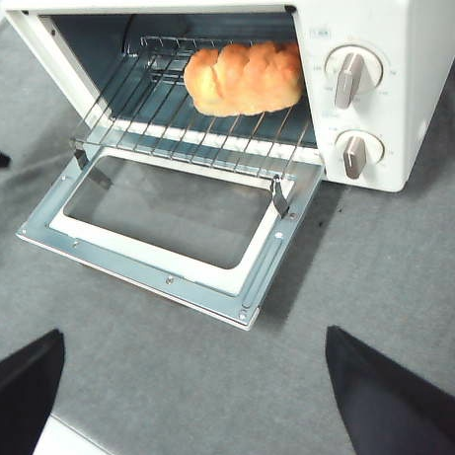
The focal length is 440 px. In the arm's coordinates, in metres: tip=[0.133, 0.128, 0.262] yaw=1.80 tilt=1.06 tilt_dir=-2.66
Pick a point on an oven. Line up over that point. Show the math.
Oven: at (423, 99)
Spot straight below the gripper: below the picture
Error right in the picture ~ 0.120 m
Error up in the picture ~ 0.234 m
Picture right, in the arm's axes = (cos(yaw), sin(yaw)) = (cos(1.80), sin(1.80)) = (-0.227, 0.974)
Picture up, in the arm's axes = (-sin(yaw), cos(yaw)) = (-0.974, -0.227)
Move = error right * picture right + error up * picture up = 0.120 * (-0.227, 0.974) + 0.234 * (-0.974, -0.227) = (-0.255, 0.064) m
Goal = tip + move = (0.133, 0.128) + (-0.255, 0.064) = (-0.122, 0.192) m
Length of the move = sqrt((-0.255)**2 + 0.064**2) = 0.263 m
Lined up to begin with (within 0.02 m)? 0.263 >= 0.02, so no
